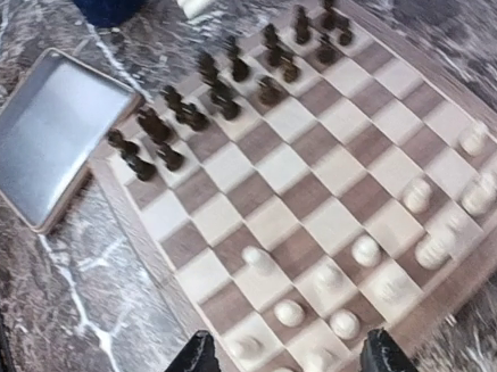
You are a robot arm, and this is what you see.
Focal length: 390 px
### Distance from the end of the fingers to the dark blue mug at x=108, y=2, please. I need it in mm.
Looks like 418 mm.

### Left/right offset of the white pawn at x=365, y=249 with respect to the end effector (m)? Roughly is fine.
0.05 m right, more or less.

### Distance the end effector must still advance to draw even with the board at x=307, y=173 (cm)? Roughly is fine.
19 cm or so.

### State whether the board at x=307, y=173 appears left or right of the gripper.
I'm going with right.

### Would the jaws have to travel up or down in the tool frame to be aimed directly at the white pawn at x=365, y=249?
You'd move down.

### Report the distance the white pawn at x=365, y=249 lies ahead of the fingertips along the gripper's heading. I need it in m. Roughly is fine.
Roughly 0.13 m.

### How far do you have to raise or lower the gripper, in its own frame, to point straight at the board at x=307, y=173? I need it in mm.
It's 50 mm down in the gripper's frame.

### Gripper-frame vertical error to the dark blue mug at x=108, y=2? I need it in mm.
Move 71 mm up.

